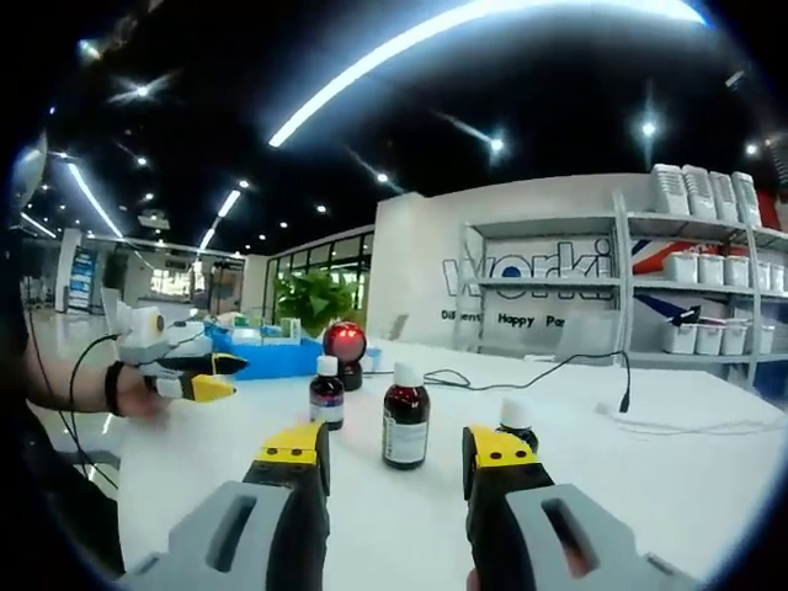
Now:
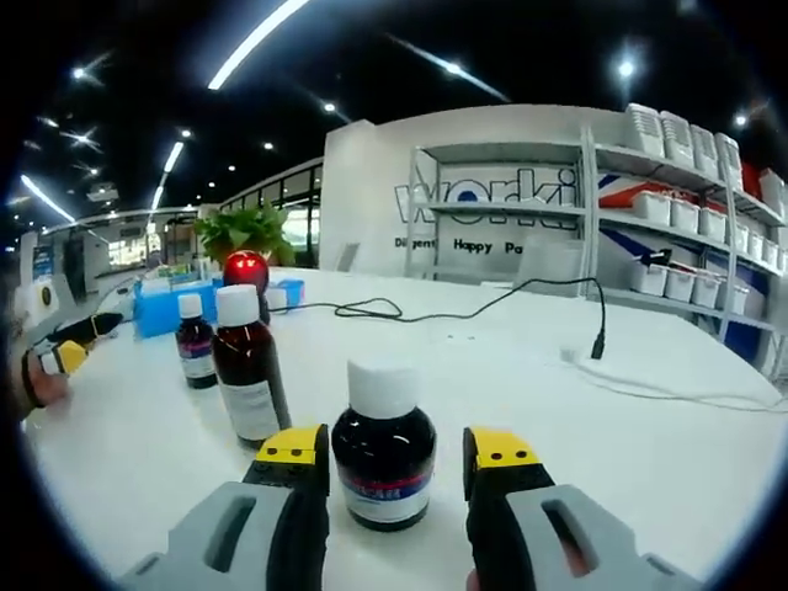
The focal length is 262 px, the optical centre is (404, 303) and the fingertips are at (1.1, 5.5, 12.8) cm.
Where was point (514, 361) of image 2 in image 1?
[563, 416]
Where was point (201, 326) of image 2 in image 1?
[332, 384]
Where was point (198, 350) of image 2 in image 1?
[333, 402]
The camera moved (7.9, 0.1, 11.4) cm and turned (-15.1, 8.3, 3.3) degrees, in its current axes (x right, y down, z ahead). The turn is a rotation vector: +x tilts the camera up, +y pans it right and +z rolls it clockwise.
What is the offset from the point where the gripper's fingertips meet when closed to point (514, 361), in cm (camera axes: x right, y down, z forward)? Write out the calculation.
In image 1: (563, 416)
Lens distortion: too large to triangulate
Depth by eye ≈ 31.8 cm
Right of the camera ≈ 14.5 cm
Down from the camera ≈ 7.6 cm
Offset = (right, down, depth) - fingertips = (14.5, 7.6, 31.8) - (1.1, 5.5, 12.8) = (13.4, 2.1, 19.0) cm
Between the fingers? no
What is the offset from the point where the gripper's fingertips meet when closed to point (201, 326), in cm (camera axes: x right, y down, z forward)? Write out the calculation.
In image 1: (332, 384)
Lens distortion: too large to triangulate
Depth by eye ≈ 21.2 cm
Right of the camera ≈ -21.2 cm
Down from the camera ≈ 2.5 cm
Offset = (right, down, depth) - fingertips = (-21.2, 2.5, 21.2) - (1.1, 5.5, 12.8) = (-22.3, -3.0, 8.4) cm
Between the fingers? no
